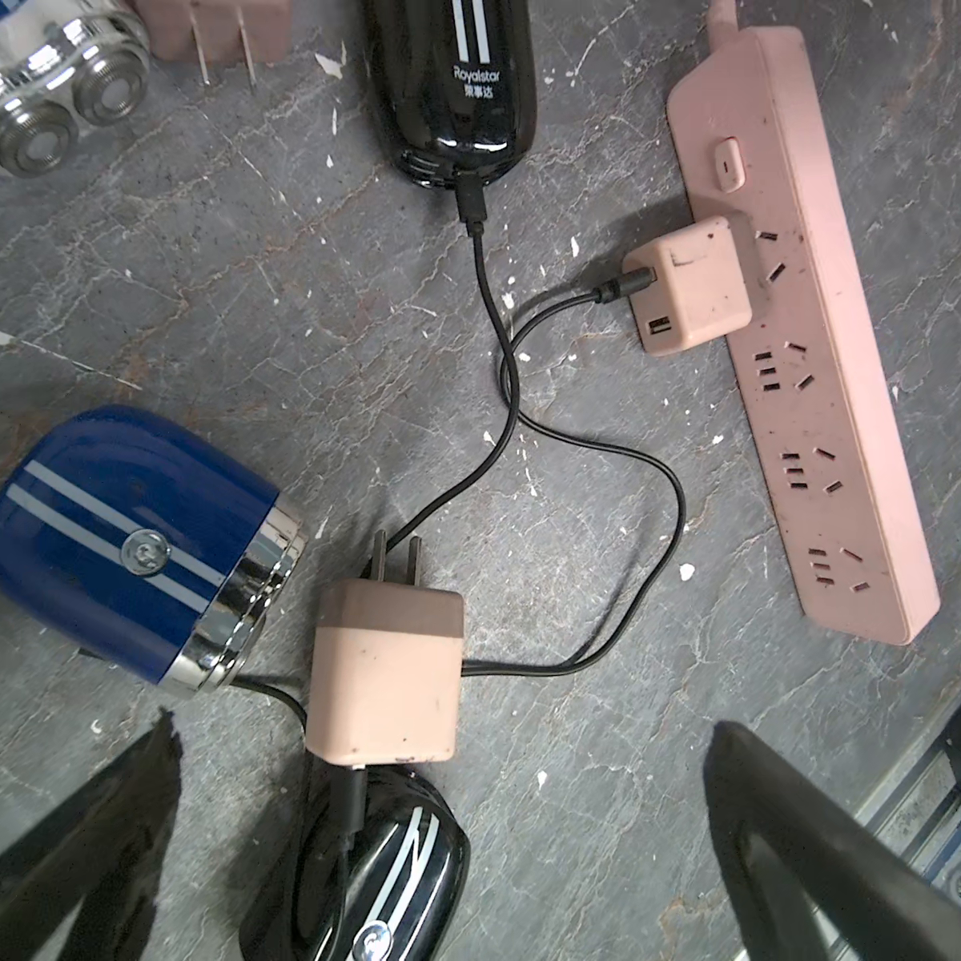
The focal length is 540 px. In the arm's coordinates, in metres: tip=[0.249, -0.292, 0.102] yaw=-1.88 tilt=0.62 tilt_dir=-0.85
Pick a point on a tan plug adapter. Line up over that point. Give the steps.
Tan plug adapter: at (389, 649)
Going straight down, the gripper lands at: (373, 667)
Gap right in the image ≈ 0.004 m
Gap up in the image ≈ 0.004 m
Image right, in the arm's axes = (cos(yaw), sin(yaw)) = (cos(-1.88), sin(-1.88)) = (-0.304, -0.953)
Image up, in the arm's axes = (-sin(yaw), cos(yaw)) = (0.953, -0.304)
Move = gap right · image right + gap up · image up = 0.004 · (-0.304, -0.953) + 0.004 · (0.953, -0.304) = (0.003, -0.005) m
Goal = tip + move = (0.249, -0.292) + (0.003, -0.005) = (0.252, -0.297) m
Length of the move = √(0.003² + (-0.005)²) = 0.006 m
Lined up already (within 0.02 m)? 0.006 < 0.02, so yes
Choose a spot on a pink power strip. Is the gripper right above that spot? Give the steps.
Pink power strip: at (746, 122)
Going straight down, the gripper lands at: (373, 667)
Gap right in the image ≈ 0.139 m
Gap up in the image ≈ 0.173 m
Image right, in the arm's axes = (cos(yaw), sin(yaw)) = (cos(-1.88), sin(-1.88)) = (-0.304, -0.953)
Image up, in the arm's axes = (-sin(yaw), cos(yaw)) = (0.953, -0.304)
Move = gap right · image right + gap up · image up = 0.139 · (-0.304, -0.953) + 0.173 · (0.953, -0.304) = (0.123, -0.185) m
Goal = tip + move = (0.249, -0.292) + (0.123, -0.185) = (0.372, -0.477) m
Length of the move = √(0.123² + (-0.185)²) = 0.222 m
Lined up (within 0.02 m)? 0.222 ≥ 0.02, so no
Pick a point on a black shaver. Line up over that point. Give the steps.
Black shaver: at (453, 65)
Going straight down, the gripper lands at: (373, 667)
Gap right in the image ≈ 0.022 m
Gap up in the image ≈ 0.164 m
Image right, in the arm's axes = (cos(yaw), sin(yaw)) = (cos(-1.88), sin(-1.88)) = (-0.304, -0.953)
Image up, in the arm's axes = (-sin(yaw), cos(yaw)) = (0.953, -0.304)
Move = gap right · image right + gap up · image up = 0.022 · (-0.304, -0.953) + 0.164 · (0.953, -0.304) = (0.150, -0.071) m
Goal = tip + move = (0.249, -0.292) + (0.150, -0.071) = (0.399, -0.363) m
Length of the move = √(0.150² + (-0.071)²) = 0.166 m
Lined up already (within 0.02 m)? 0.166 ≥ 0.02, so no
